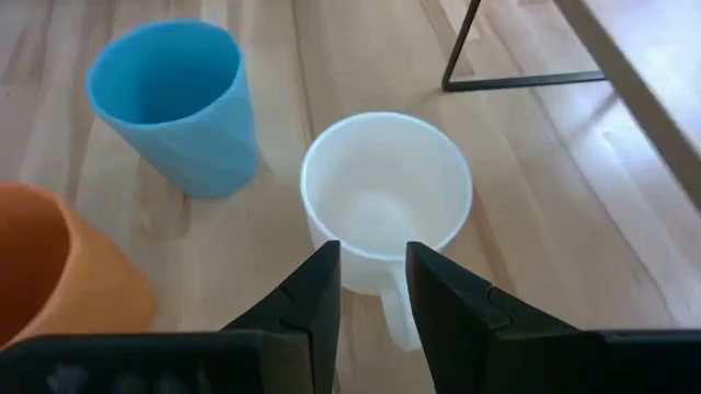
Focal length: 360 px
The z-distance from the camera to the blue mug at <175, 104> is 0.258m.
